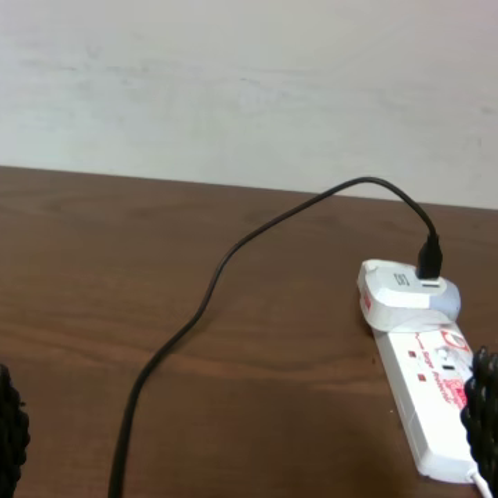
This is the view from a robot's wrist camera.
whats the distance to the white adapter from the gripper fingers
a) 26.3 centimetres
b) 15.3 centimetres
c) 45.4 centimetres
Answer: a
